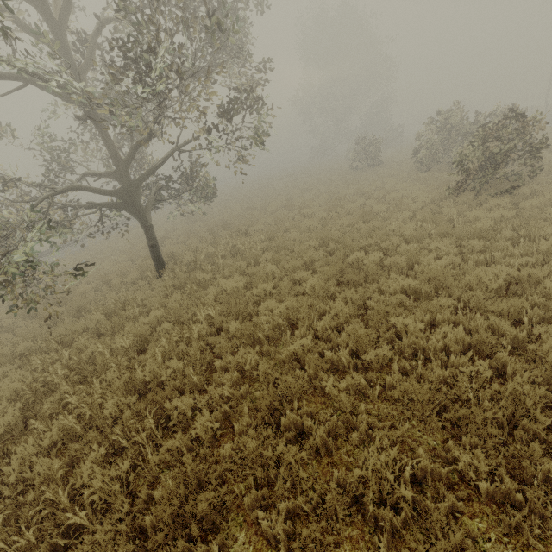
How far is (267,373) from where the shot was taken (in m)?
4.95

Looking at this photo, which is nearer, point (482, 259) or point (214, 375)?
point (214, 375)

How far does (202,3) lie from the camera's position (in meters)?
10.1

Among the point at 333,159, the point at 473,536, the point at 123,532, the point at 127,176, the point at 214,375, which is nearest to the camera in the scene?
the point at 473,536

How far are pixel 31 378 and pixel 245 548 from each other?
19.9 ft

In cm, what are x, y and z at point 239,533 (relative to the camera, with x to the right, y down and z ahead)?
(-42, 295, 316)

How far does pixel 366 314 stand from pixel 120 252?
15.8 meters

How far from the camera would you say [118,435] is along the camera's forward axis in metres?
4.43

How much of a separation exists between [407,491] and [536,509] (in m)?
1.14

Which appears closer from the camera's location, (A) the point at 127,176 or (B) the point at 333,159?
(A) the point at 127,176

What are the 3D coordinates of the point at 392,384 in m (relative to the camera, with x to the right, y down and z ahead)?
(1.79, 1.66, 4.23)

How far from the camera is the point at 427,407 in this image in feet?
11.6

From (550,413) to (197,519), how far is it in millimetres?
4291

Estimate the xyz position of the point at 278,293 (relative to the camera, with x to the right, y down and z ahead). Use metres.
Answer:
(0.06, 0.47, 7.27)

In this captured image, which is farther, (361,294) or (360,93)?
(360,93)

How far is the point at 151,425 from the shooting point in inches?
171

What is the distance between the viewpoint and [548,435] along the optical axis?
3.08 metres

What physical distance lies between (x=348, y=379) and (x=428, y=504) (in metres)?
1.73

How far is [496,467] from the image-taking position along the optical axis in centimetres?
293

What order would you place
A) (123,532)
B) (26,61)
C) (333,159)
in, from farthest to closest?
(333,159), (26,61), (123,532)

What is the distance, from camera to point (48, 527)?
3357mm

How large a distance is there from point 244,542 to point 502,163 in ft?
40.4
